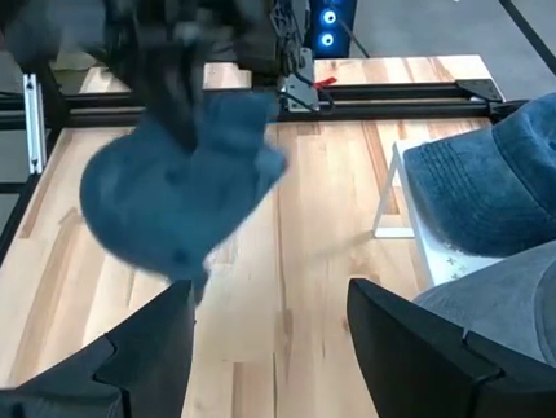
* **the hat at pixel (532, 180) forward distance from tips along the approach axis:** 23.1 centimetres
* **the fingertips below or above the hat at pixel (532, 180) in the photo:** below
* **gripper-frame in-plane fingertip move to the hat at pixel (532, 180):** 22.2 centimetres right; 2.4 centimetres down
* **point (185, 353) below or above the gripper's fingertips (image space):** below
